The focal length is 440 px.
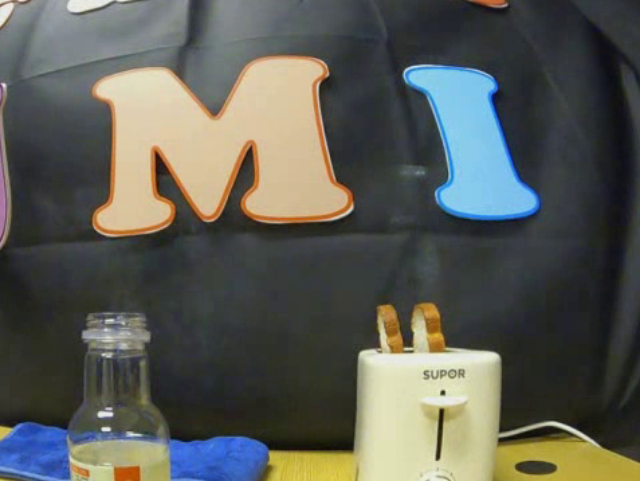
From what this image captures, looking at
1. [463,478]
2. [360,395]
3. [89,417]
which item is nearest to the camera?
[89,417]

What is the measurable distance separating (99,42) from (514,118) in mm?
744

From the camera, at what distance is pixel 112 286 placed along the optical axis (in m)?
0.562

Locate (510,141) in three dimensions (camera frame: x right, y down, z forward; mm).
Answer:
(295, -181, 598)

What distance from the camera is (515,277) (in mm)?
553

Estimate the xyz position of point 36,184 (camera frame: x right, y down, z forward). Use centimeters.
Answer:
(-45.6, -13.1, 60.5)

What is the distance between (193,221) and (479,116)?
466mm

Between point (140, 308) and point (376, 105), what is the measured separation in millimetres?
482

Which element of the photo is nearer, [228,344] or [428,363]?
[428,363]

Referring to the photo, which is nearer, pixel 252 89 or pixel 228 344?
pixel 228 344

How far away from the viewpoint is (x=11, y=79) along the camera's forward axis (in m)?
0.685

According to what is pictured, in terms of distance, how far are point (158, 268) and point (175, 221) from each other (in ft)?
0.260

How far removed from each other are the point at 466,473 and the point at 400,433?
0.234ft

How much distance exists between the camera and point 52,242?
0.580m

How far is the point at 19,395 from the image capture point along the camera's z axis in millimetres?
531

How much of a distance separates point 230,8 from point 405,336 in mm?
704

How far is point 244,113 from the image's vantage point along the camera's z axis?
0.614 meters

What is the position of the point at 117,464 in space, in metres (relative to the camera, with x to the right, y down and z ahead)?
(-0.100, 0.128, 0.173)

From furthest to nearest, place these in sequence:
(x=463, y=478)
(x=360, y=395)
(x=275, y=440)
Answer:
1. (x=275, y=440)
2. (x=360, y=395)
3. (x=463, y=478)

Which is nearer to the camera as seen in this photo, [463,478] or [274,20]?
[463,478]

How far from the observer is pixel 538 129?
603mm

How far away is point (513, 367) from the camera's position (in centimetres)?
52.9

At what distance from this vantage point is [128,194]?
589 millimetres
